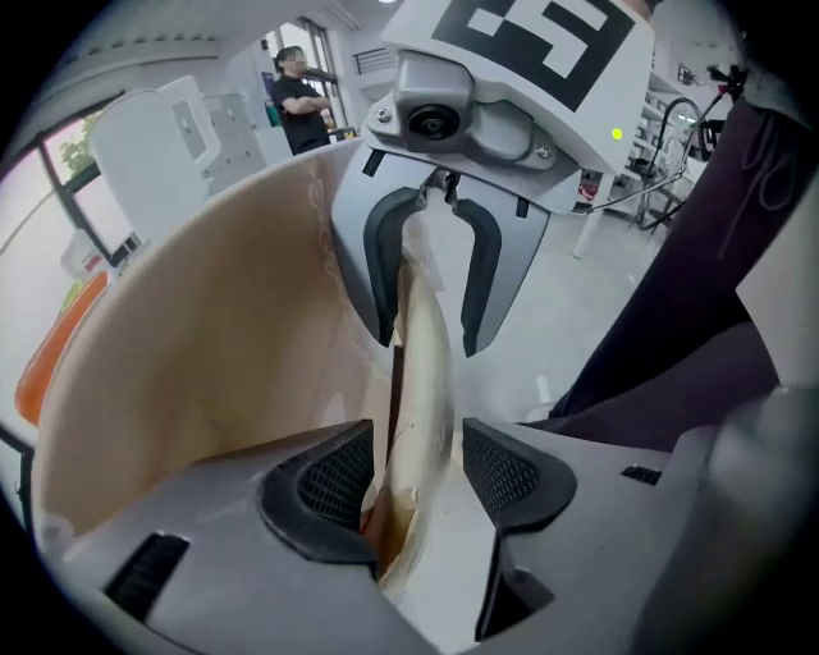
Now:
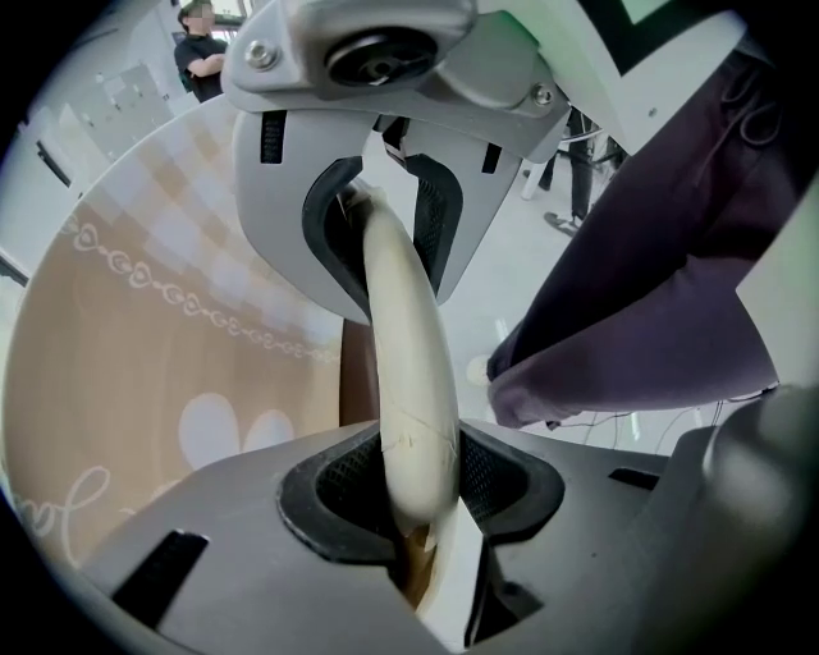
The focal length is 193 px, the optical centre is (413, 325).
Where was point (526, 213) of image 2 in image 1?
[579, 271]
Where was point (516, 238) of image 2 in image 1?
[570, 295]
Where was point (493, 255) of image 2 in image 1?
[550, 311]
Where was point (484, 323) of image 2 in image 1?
[541, 376]
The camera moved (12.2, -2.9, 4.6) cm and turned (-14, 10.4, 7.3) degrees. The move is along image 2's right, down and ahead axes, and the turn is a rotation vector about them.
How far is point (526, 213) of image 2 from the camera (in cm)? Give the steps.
In image 1: (579, 271)
Lens distortion: too large to triangulate
Estimated depth: about 106.7 cm
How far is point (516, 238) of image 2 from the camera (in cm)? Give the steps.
In image 1: (570, 295)
Lens distortion: too large to triangulate
Estimated depth: about 99.7 cm
